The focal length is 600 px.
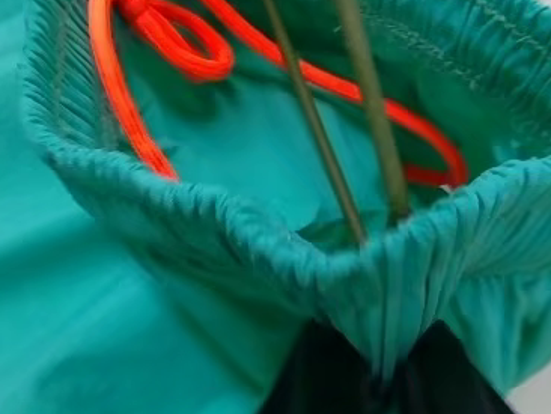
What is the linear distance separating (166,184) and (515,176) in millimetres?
43

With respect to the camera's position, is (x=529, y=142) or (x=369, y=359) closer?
(x=369, y=359)

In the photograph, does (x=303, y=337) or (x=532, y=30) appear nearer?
(x=303, y=337)

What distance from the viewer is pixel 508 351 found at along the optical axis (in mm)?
107

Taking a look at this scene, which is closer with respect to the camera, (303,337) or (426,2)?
(303,337)

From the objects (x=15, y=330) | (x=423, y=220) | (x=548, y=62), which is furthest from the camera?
(x=15, y=330)

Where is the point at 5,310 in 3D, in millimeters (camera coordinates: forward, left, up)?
(164, 74, -29)

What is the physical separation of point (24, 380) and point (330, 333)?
4.14 inches

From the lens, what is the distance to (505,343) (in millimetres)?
106

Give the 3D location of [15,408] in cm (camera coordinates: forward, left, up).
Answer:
(14.2, 6.3, -4.9)

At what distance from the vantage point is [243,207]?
0.072 meters

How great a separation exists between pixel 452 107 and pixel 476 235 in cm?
6.8

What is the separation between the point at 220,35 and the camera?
0.496 feet

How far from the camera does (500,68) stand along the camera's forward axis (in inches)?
4.70

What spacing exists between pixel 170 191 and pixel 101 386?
0.086m

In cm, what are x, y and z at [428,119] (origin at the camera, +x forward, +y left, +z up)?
(13.9, -3.5, 2.0)

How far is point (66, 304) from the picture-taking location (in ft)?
0.519

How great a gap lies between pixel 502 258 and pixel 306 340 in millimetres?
34

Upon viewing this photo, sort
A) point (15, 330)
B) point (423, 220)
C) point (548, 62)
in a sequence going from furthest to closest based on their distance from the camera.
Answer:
1. point (15, 330)
2. point (548, 62)
3. point (423, 220)

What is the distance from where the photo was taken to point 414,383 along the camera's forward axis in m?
0.065

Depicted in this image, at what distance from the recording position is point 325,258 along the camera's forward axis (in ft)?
0.220

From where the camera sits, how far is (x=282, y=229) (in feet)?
0.237

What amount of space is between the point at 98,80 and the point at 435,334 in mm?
87
